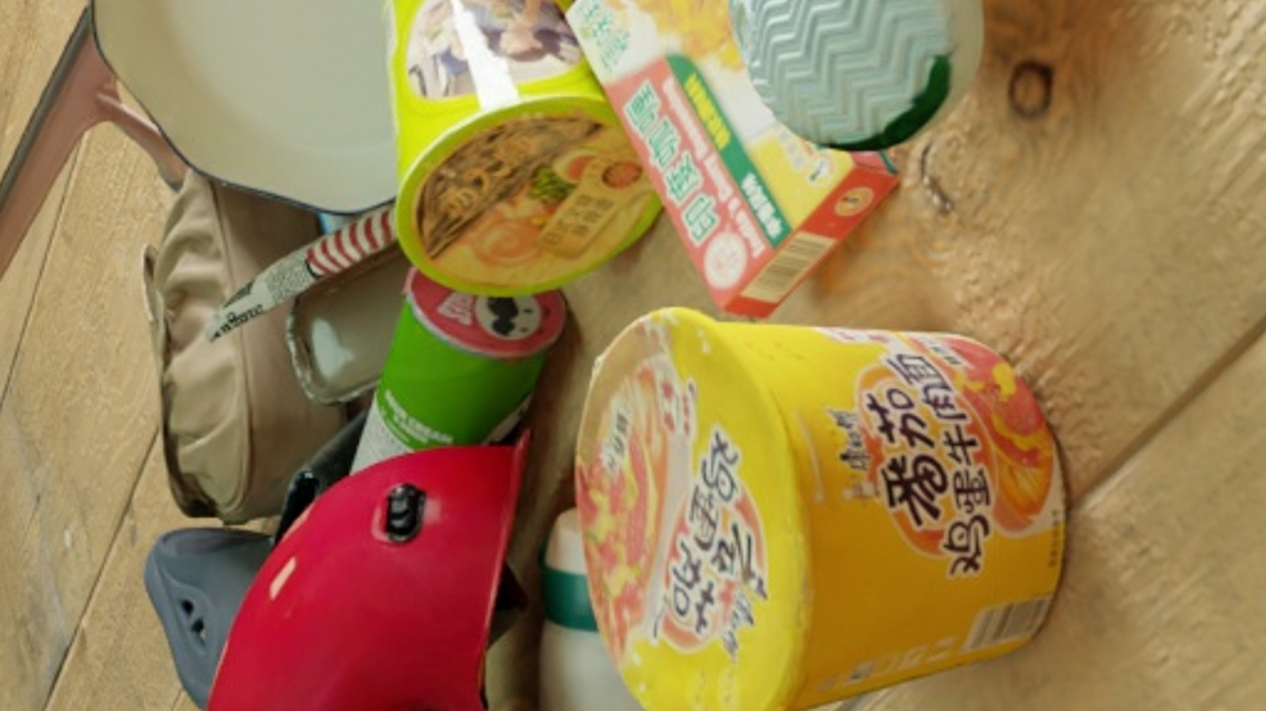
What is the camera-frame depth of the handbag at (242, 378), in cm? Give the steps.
Edge pixels: (197, 172), (233, 524)
Physical span across the view ≈ 19.6 cm
Span in pixels = √((233 − 197)² + (524 − 172)²) = 354 px
Focal length ≈ 2270 px
Depth = focal length × physical span / span in pixels = 2270 × 19.6 / 354 = 125.7 cm
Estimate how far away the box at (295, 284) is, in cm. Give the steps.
Edge pixels: (204, 324), (397, 323)
Physical span across the view ≈ 9.3 cm
Span in pixels = √((397 − 204)² + (324 − 323)²) = 193 px
Depth = focal length × physical span / span in pixels = 2270 × 9.3 / 193 = 109.4 cm
